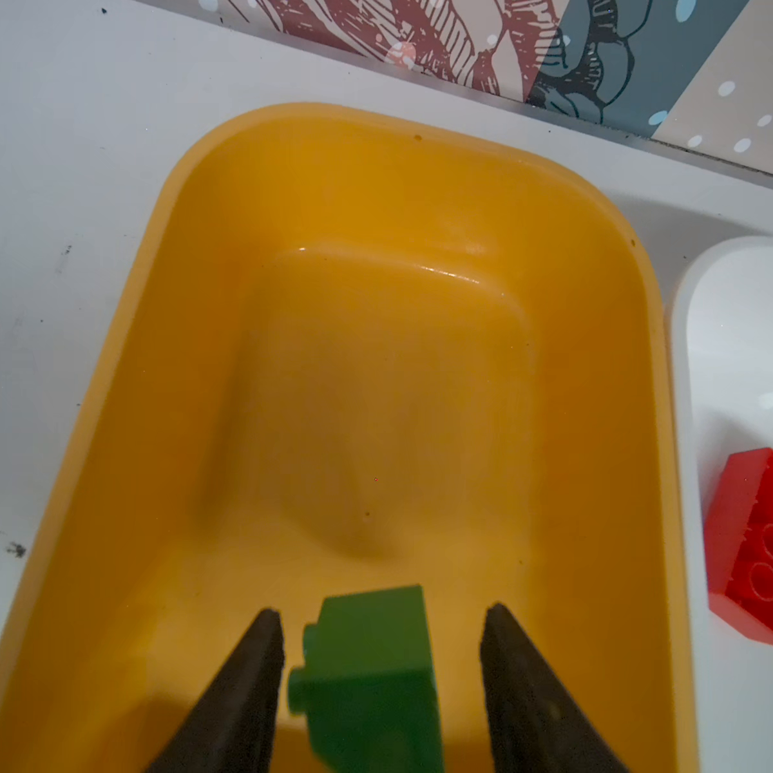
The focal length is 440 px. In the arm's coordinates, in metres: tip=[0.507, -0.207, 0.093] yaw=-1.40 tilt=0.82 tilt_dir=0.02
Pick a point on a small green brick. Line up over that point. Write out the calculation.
Small green brick: pixel (374, 662)
Where the gripper would land: (372, 623)
Error right in the picture ≈ -0.002 m
Error up in the picture ≈ -0.006 m
Picture right, in the arm's axes = (cos(yaw), sin(yaw)) = (cos(-1.40), sin(-1.40)) = (0.170, -0.985)
Picture up, in the arm's axes = (-sin(yaw), cos(yaw)) = (0.985, 0.170)
Move = error right · picture right + error up · picture up = -0.002 · (0.170, -0.985) + (-0.006) · (0.985, 0.170) = (-0.006, 0.001) m
Target = tip + move = (0.507, -0.207) + (-0.006, 0.001) = (0.501, -0.206) m
Distance to move = √((-0.006)² + 0.001²) = 0.006 m
Lined up to begin with (within 0.02 m)? 0.006 < 0.02, so yes
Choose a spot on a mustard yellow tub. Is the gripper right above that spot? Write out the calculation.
Mustard yellow tub: pixel (654, 374)
Where the gripper would land: (372, 623)
Error right in the picture ≈ 0.089 m
Error up in the picture ≈ 0.062 m
Picture right, in the arm's axes = (cos(yaw), sin(yaw)) = (cos(-1.40), sin(-1.40)) = (0.170, -0.985)
Picture up, in the arm's axes = (-sin(yaw), cos(yaw)) = (0.985, 0.170)
Move = error right · picture right + error up · picture up = 0.089 · (0.170, -0.985) + 0.062 · (0.985, 0.170) = (0.076, -0.077) m
Target = tip + move = (0.507, -0.207) + (0.076, -0.077) = (0.583, -0.284) m
Distance to move = √(0.076² + (-0.077)²) = 0.108 m
Lined up (within 0.02 m)? 0.108 ≥ 0.02, so no
